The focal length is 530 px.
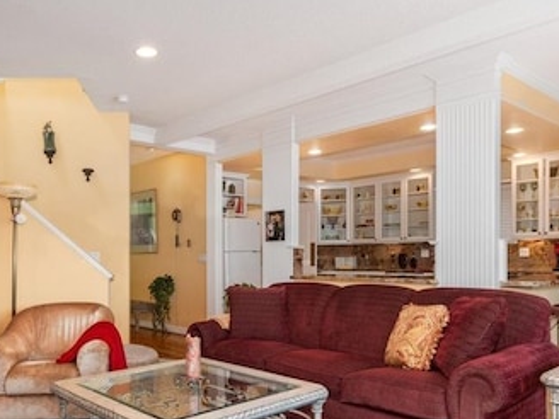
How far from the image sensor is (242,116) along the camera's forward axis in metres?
5.34

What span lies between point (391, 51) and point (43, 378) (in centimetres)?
333

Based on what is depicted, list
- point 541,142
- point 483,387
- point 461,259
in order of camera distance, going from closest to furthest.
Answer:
point 483,387 < point 461,259 < point 541,142

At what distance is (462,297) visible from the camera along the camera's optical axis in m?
3.41

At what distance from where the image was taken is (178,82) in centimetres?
474

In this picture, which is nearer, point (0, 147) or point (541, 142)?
point (0, 147)

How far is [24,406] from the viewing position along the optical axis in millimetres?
3211

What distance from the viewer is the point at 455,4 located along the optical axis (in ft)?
11.7

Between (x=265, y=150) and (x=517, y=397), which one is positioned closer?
(x=517, y=397)

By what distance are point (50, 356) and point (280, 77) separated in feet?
9.77

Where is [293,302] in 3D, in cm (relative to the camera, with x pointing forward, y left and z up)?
(417, -9, -72)

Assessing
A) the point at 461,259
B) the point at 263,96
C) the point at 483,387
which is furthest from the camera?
the point at 263,96

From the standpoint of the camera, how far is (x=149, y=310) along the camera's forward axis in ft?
24.5

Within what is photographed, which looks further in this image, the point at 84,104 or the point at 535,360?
the point at 84,104

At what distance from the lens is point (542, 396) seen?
315 cm

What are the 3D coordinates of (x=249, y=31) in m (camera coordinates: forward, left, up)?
(3.74, 0.23, 1.23)

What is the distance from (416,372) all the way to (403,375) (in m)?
0.12

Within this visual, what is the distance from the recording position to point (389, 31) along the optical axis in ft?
12.8

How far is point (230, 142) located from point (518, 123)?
9.73ft

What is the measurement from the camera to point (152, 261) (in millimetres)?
7924

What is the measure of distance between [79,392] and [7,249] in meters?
2.25

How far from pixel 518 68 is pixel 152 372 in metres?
3.56

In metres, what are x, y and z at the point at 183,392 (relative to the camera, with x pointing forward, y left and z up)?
(2.62, 0.49, -0.92)
